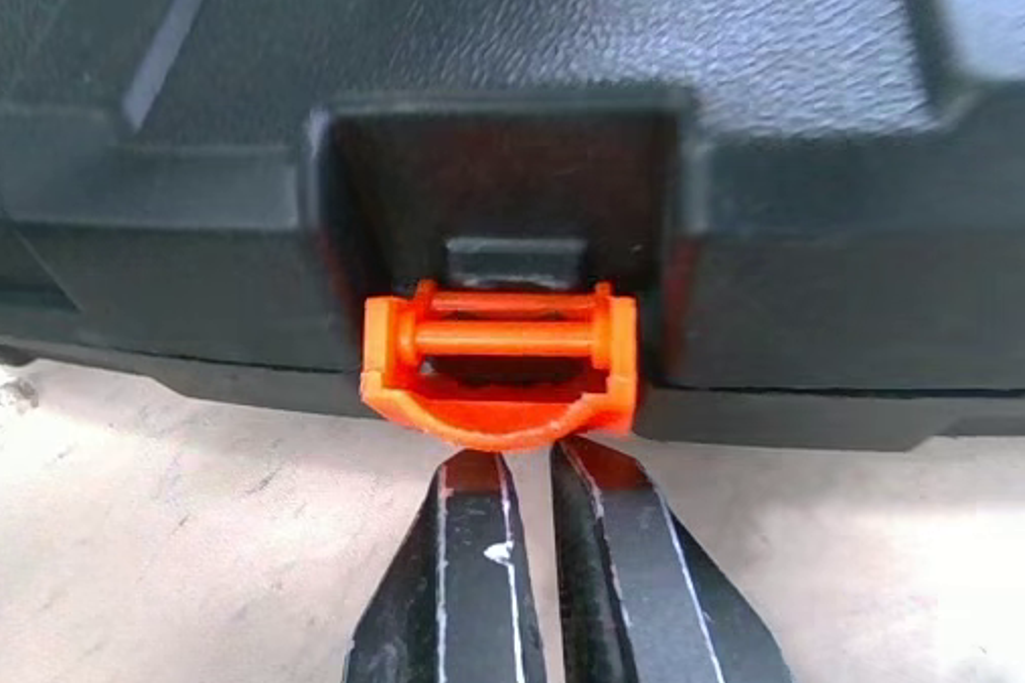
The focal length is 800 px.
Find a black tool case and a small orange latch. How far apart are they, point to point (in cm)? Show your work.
Black tool case: at (130, 128), depth ≈ 8.0 cm
Small orange latch: at (428, 327), depth ≈ 8.0 cm
Gap across the image ≈ 3.6 cm
Depth gap = 8.0 − 8.0 = 0.0 cm
Total distance = √(gap across the image² + depth gap²) = √(3.6² + 0.0²) = 3.6 cm
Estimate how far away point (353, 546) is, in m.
0.12
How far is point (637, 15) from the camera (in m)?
0.07
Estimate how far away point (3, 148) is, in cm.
8.5
